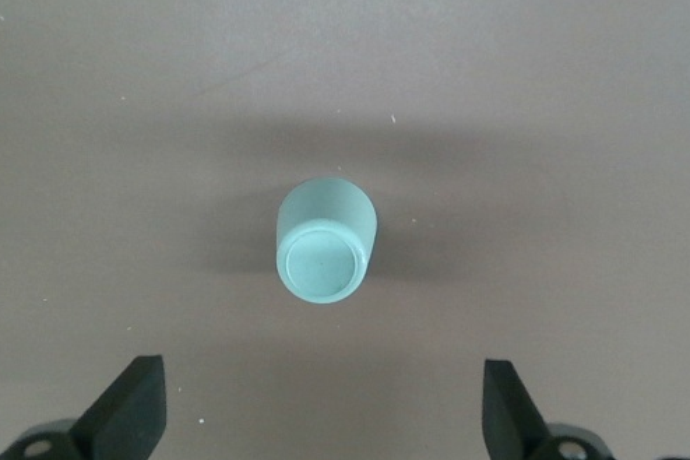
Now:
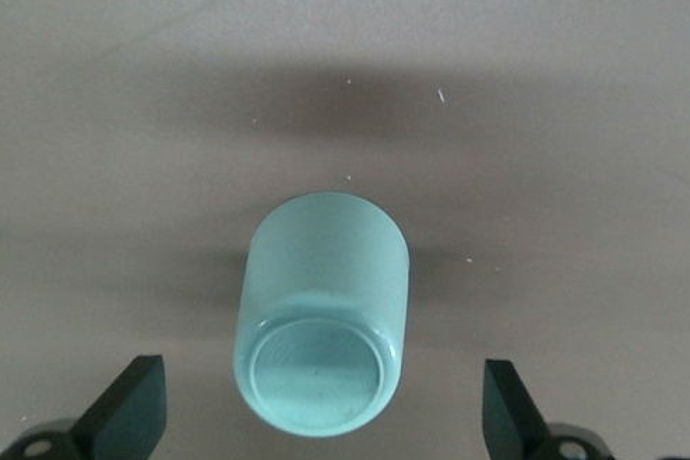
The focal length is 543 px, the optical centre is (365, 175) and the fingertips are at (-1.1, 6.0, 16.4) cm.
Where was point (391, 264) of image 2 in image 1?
[365, 218]
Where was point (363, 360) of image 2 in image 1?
[345, 254]
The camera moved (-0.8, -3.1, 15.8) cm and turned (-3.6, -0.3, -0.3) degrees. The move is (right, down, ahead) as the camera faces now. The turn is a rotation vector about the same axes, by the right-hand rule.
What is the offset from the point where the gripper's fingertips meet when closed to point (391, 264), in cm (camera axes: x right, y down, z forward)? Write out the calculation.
Same point in image 1: (365, 218)
Lens distortion: small
Corrected for the turn = (365, 218) rotated by (3.6, 0.3, 0.3) degrees = (368, 184)
Parallax in y = 184 - 264 = -80 px
Pixels from centre = 184 - 175 = 9 px
Depth = (focal length * move down - pixels from centre * move ahead) / parallax = (543 * (-3.1) - 9 * 15.8) / (-80) = (-1683.3 - 142.2) / (-80) = -1825.5 / (-80) = 22.8 cm
Right of the camera = (x - centre x) * depth / focal length = (391 - 365) * 22.8 / 543 = 1.1 cm
Down from the camera = (y - centre y) * depth / focal length = (264 - 175) * 22.8 / 543 = 3.7 cm
From the fingertips = (right, down, depth) - fingertips = (1.1, 3.7, 22.8) - (-1.1, 6.0, 16.4) = (2.2, -2.3, 6.4) cm
Would the fingertips close on that exact spot? no
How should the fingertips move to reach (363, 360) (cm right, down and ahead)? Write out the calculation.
Same point in image 1: (345, 254)
Lens distortion: small
Corrected for the turn = (345, 254) rotated by (3.6, 0.3, 0.3) degrees = (348, 219)
Parallax in y = 219 - 360 = -141 px
Pixels from centre = 219 - 175 = 44 px
Depth = (focal length * move down - pixels from centre * move ahead) / parallax = (543 * (-3.1) - 44 * 15.8) / (-141) = (-1683.3 - 695.2) / (-141) = -2378.5 / (-141) = 16.9 cm
Right of the camera = (x - centre x) * depth / focal length = (363 - 365) * 16.9 / 543 = -0.1 cm
Down from the camera = (y - centre y) * depth / focal length = (360 - 175) * 16.9 / 543 = 5.8 cm
From the fingertips = (right, down, depth) - fingertips = (-0.1, 5.8, 16.9) - (-1.1, 6.0, 16.4) = (1.0, -0.2, 0.5) cm
Would the fingertips close on that exact spot? maybe
